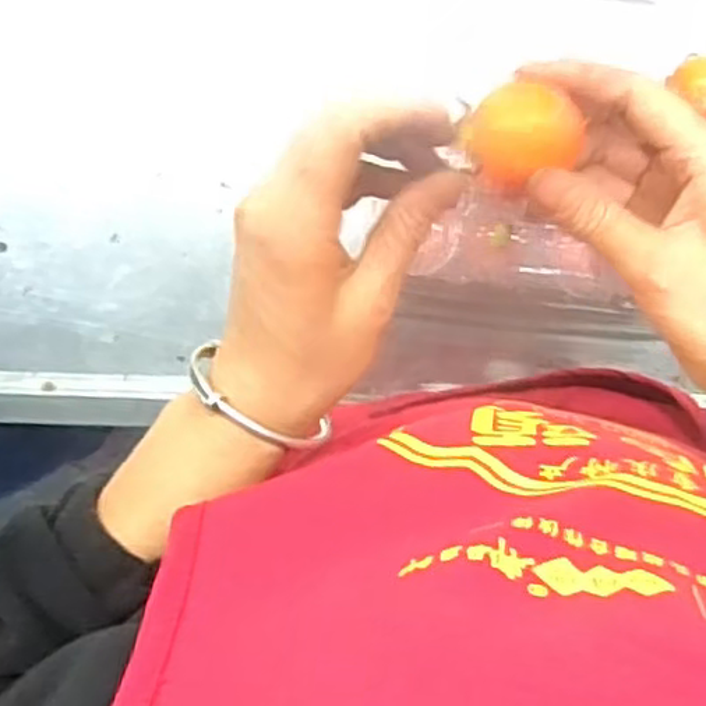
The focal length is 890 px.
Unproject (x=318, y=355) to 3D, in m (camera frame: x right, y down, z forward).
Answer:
(-0.011, -0.001, 0.338)

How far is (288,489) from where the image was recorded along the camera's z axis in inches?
11.51

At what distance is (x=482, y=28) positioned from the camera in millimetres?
508

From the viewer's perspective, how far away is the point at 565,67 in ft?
1.085

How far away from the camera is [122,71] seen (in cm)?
54.5

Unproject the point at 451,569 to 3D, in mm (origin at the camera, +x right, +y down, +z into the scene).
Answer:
(27, 55, 236)

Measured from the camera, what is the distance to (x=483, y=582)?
0.754 feet

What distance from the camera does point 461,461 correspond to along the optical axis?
0.968ft

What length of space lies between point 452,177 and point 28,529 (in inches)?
8.10

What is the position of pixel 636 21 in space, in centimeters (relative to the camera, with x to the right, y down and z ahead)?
(17.7, -20.6, 51.6)

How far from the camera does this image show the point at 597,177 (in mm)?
363

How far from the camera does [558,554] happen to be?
0.803ft

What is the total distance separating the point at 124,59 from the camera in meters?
0.543

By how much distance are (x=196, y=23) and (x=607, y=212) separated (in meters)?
0.319
